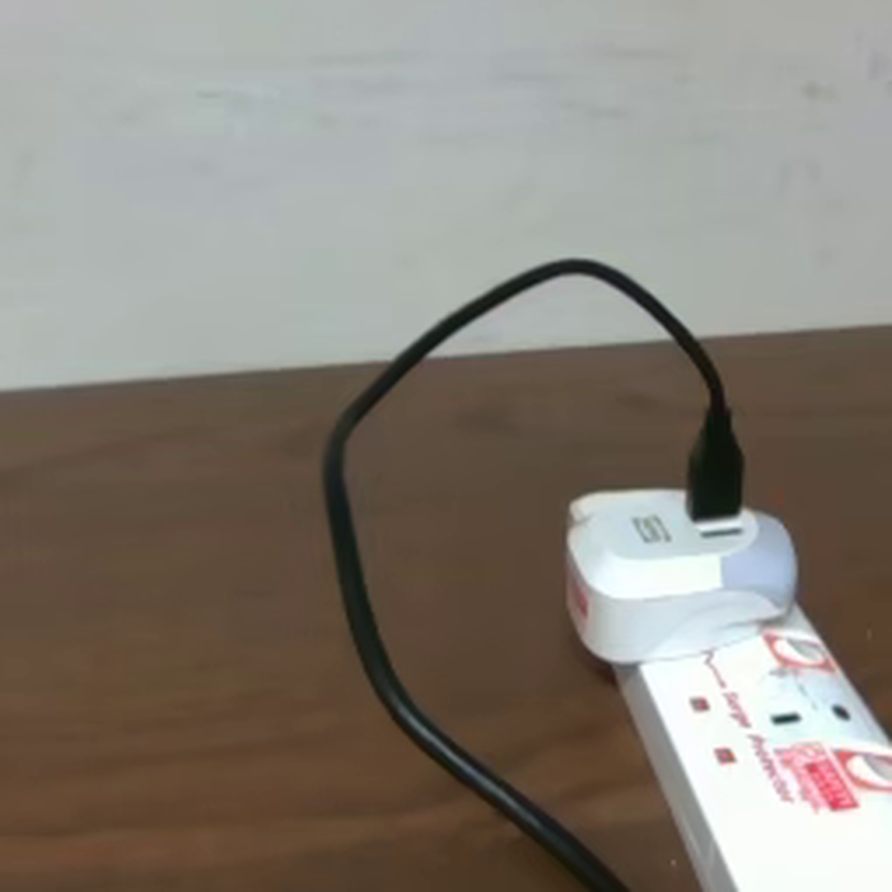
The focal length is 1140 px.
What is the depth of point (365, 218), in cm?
57.7
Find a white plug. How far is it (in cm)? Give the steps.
Position in the image: (680, 582)
Opposite edges: (571, 577), (795, 577)
Span in pixels = 795 − 571 = 224 px
Physical span ≈ 6.9 cm
Depth = focal length × physical span / span in pixels = 1140 × 6.9 / 224 = 35.1 cm
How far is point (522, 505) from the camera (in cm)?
46.8
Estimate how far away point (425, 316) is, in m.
0.609
